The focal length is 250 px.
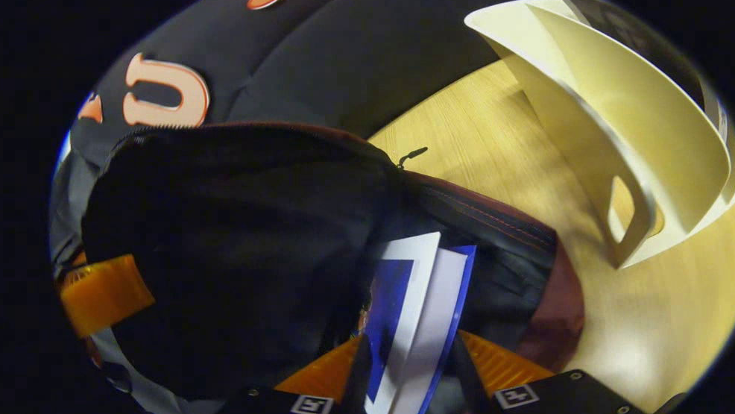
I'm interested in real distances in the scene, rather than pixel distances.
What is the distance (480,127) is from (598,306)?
296mm

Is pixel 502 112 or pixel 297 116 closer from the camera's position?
pixel 502 112

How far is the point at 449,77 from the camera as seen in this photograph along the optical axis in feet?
1.27

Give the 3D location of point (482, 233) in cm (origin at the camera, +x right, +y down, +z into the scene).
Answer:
(9.1, 2.3, 17.5)

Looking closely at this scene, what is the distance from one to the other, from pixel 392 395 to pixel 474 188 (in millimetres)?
253

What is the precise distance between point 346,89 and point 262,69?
0.16m

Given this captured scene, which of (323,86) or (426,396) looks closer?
(426,396)

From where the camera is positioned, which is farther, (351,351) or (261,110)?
(261,110)

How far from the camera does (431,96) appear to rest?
434 millimetres

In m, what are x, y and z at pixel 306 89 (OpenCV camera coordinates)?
(-0.114, -0.237, 0.375)

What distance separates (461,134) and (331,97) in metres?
0.24

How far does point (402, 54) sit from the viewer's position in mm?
325

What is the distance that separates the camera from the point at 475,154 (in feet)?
0.95

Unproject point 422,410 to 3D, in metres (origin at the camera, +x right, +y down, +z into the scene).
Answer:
(0.025, 0.123, 0.083)

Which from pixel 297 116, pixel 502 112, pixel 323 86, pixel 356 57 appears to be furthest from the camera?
pixel 297 116

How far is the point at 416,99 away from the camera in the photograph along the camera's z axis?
1.399ft

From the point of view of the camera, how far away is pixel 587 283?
138 mm

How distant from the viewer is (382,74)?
0.36 m

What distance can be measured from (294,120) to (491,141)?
0.36 metres

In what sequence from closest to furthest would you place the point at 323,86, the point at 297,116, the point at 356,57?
the point at 356,57 < the point at 323,86 < the point at 297,116

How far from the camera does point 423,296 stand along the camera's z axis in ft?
0.33

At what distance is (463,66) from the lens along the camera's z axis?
1.166 feet

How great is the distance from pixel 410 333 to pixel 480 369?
0.04m
